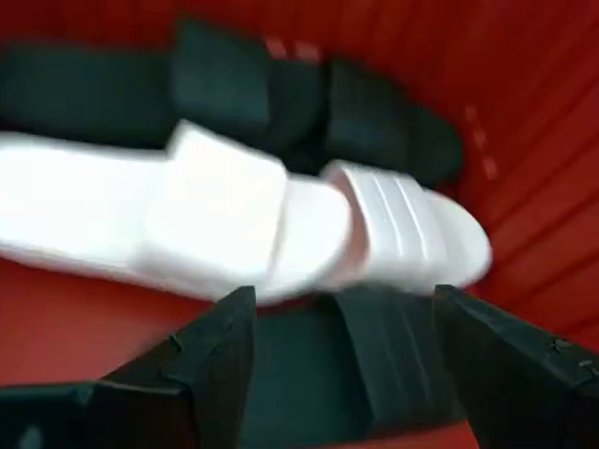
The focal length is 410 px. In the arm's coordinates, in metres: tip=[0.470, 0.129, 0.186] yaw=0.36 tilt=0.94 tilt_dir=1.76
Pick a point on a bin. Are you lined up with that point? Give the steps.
Bin: pixel (562, 79)
Where the gripper would land if it went straight down: (274, 396)
Offset right in the picture ≈ 0.170 m
Offset up in the picture ≈ 0.185 m
Picture right, in the arm's axes = (cos(yaw), sin(yaw)) = (cos(0.36), sin(0.36)) = (0.936, 0.352)
Picture up, in the arm's axes = (-sin(yaw), cos(yaw)) = (-0.352, 0.936)
Move = offset right * picture right + offset up * picture up = 0.170 * (0.936, 0.352) + 0.185 * (-0.352, 0.936) = (0.094, 0.233) m
Goal = tip + move = (0.470, 0.129) + (0.094, 0.233) = (0.564, 0.362) m
Length of the move = sqrt(0.094^2 + 0.233^2) = 0.251 m
Lined up (within 0.02 m)? 0.251 >= 0.02, so no
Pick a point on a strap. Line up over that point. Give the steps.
Strap: pixel (387, 316)
Where the gripper would land if it went straight down: (274, 396)
Offset right in the picture ≈ 0.064 m
Offset up in the picture ≈ 0.044 m
Picture right, in the arm's axes = (cos(yaw), sin(yaw)) = (cos(0.36), sin(0.36)) = (0.936, 0.352)
Picture up, in the arm's axes = (-sin(yaw), cos(yaw)) = (-0.352, 0.936)
Move = offset right * picture right + offset up * picture up = 0.064 * (0.936, 0.352) + 0.044 * (-0.352, 0.936) = (0.044, 0.064) m
Goal = tip + move = (0.470, 0.129) + (0.044, 0.064) = (0.514, 0.193) m
Length of the move = sqrt(0.044^2 + 0.064^2) = 0.078 m
Already lined up (within 0.02 m)? 0.078 >= 0.02, so no
